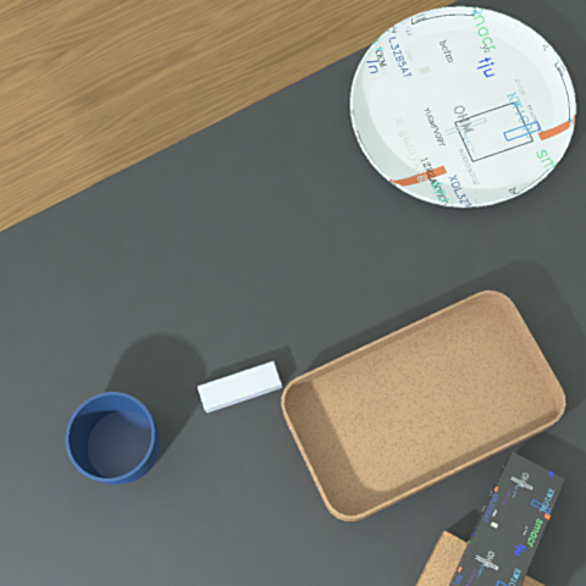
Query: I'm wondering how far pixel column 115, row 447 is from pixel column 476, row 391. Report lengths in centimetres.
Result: approx. 28.9 cm
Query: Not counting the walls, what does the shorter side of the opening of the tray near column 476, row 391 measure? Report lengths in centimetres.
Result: approx. 11.2 cm
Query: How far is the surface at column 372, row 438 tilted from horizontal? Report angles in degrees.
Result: approx. 0 deg
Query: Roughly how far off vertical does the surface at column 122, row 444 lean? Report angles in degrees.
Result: approx. 90 deg
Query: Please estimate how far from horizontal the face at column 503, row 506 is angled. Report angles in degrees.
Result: approx. 16 deg
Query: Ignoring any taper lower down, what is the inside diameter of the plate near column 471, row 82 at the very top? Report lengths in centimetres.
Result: approx. 18.8 cm
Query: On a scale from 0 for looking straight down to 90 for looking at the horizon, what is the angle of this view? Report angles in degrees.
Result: approx. 18 deg
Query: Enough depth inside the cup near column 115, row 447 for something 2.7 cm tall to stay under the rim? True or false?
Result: true
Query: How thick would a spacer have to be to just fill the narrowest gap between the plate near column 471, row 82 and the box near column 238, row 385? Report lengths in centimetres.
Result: approx. 18.0 cm
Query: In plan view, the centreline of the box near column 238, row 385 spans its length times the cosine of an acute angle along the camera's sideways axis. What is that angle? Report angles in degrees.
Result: approx. 18 deg
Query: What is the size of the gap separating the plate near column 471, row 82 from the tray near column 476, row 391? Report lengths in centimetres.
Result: approx. 7.7 cm
